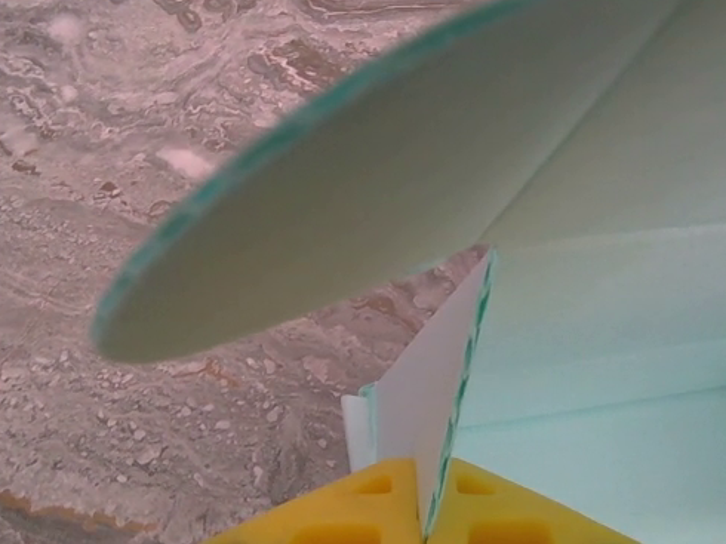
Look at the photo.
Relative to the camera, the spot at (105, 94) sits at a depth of 26.6 cm.
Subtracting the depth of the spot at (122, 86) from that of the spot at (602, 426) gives -7.8 cm.
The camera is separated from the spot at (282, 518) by 7.2 cm.
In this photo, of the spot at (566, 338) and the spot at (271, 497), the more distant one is the spot at (271, 497).
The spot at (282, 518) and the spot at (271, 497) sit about 11.2 cm from each other.
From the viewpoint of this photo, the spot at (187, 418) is 18.7 cm away.
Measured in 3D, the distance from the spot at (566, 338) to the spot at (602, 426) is 7.4 cm.
